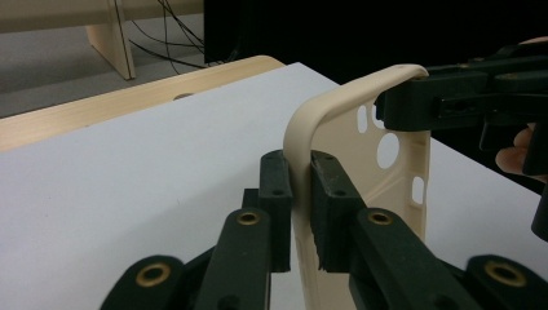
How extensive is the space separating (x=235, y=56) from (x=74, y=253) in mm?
1370

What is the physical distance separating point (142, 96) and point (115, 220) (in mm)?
251

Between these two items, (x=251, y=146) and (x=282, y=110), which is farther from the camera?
(x=282, y=110)

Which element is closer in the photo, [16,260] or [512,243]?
[16,260]

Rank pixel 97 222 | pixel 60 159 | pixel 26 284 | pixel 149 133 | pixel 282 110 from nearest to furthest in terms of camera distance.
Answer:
pixel 26 284
pixel 97 222
pixel 60 159
pixel 149 133
pixel 282 110

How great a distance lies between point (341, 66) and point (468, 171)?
0.836 m

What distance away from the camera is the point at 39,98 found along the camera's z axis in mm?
1400

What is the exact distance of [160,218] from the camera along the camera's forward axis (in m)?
0.270

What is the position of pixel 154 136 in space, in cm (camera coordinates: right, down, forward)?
(-15.0, -2.4, 35.4)

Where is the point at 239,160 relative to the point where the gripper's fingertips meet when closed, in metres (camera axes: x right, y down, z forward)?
(-0.051, -0.001, 0.231)

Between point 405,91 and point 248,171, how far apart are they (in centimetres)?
24.3

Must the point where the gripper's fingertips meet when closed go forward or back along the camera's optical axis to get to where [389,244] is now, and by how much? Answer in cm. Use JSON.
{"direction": "back", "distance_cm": 5.7}

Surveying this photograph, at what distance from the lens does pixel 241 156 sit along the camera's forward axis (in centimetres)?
35.0

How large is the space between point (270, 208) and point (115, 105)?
1.407 ft

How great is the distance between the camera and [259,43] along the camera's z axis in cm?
142.6

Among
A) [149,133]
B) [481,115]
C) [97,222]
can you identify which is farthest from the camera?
[149,133]

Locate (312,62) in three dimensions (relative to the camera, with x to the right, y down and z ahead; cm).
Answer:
(17.0, -41.0, 124.0)

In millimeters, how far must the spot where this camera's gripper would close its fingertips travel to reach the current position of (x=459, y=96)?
77

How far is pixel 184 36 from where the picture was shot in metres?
2.111

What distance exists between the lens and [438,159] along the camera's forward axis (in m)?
0.401

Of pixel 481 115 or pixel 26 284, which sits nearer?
pixel 481 115

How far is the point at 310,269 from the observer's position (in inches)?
4.39

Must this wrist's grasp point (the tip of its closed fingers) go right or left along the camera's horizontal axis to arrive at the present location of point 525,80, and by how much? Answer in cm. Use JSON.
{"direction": "right", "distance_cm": 9.1}

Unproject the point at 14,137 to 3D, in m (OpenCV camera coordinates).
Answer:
(-0.320, -0.022, 0.344)

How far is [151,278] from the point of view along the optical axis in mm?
55

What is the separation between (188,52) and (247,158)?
6.110 ft

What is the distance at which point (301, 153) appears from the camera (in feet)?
0.311
